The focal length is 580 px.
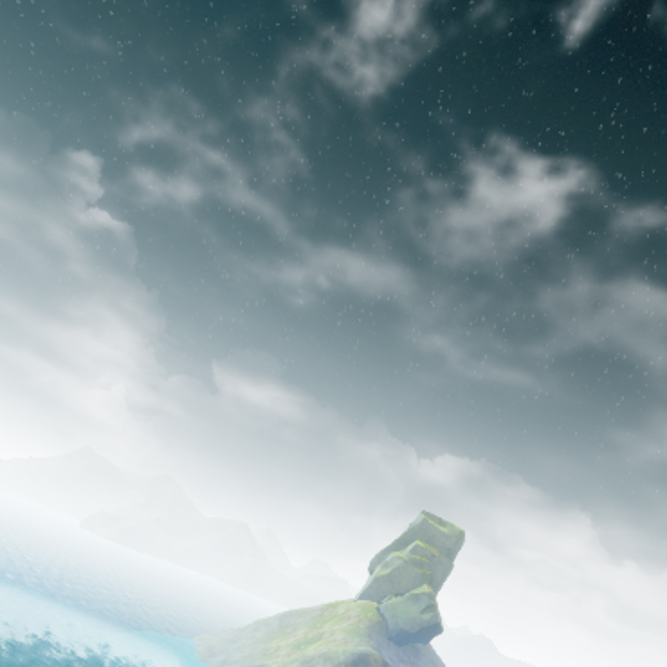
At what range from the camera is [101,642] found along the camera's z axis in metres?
63.8

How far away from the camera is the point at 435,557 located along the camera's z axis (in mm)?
69490

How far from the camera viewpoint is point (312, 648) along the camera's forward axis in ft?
181

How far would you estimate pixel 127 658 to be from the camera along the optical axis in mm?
60787

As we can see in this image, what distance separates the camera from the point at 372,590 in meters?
66.7

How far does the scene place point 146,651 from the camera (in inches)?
2488

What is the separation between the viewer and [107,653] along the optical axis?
61.9 metres

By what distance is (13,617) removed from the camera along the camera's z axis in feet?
207
